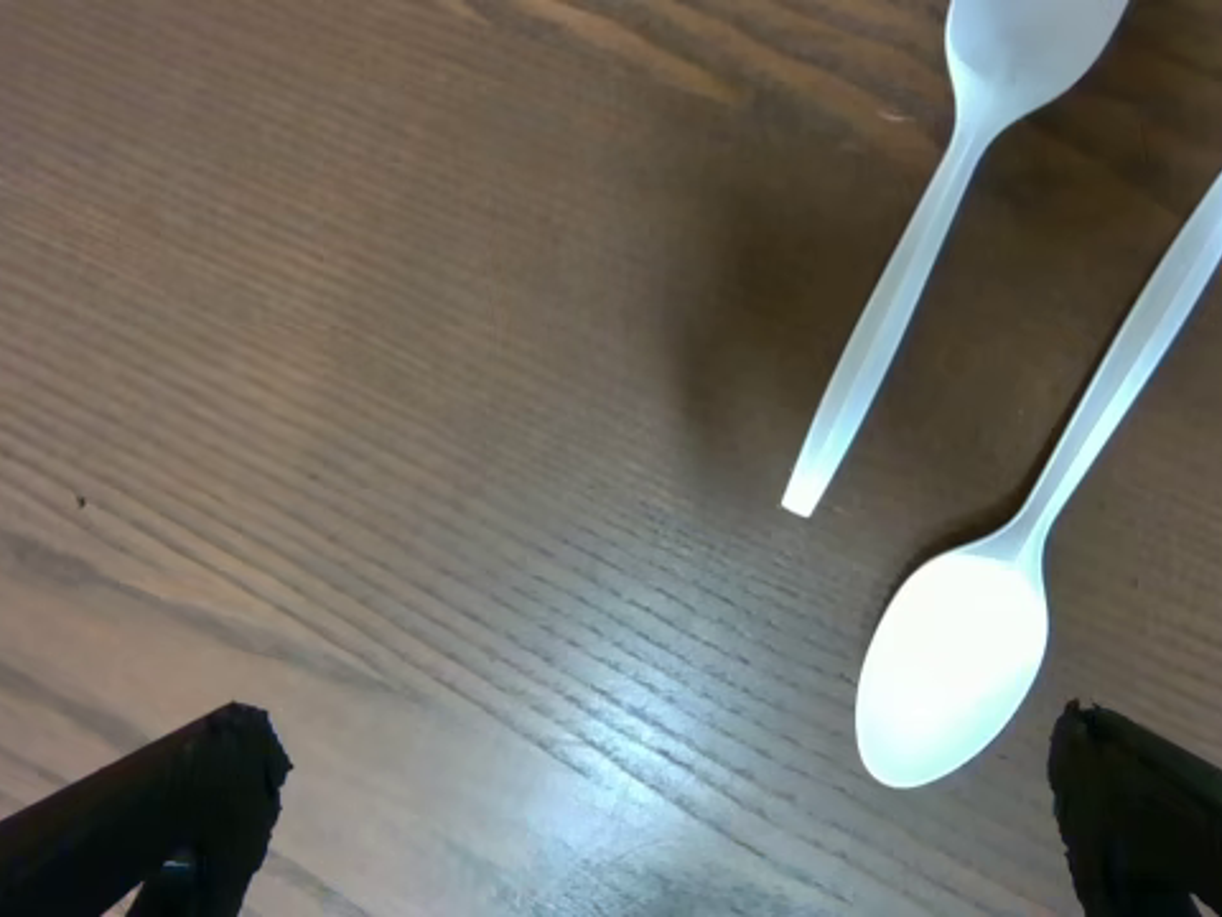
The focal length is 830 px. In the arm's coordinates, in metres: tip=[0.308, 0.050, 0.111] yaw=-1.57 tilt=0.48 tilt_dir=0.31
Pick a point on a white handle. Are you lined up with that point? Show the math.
White handle: at (1167, 301)
Where the gripper would land: (726, 590)
Offset right in the image ~ 0.105 m
Offset up in the image ~ 0.073 m
Image right, in the arm's axes = (cos(yaw), sin(yaw)) = (cos(-1.57), sin(-1.57)) = (0.001, -1.000)
Image up, in the arm's axes = (-sin(yaw), cos(yaw)) = (1.000, 0.001)
Move = offset right * image right + offset up * image up = 0.105 * (0.001, -1.000) + 0.073 * (1.000, 0.001) = (0.073, -0.105) m
New position = tip + move = (0.308, 0.050) + (0.073, -0.105) = (0.381, -0.055) m
Distance to move = sqrt(0.073**2 + (-0.105)**2) = 0.128 m
Lined up (within 0.02 m)? 0.128 >= 0.02, so no
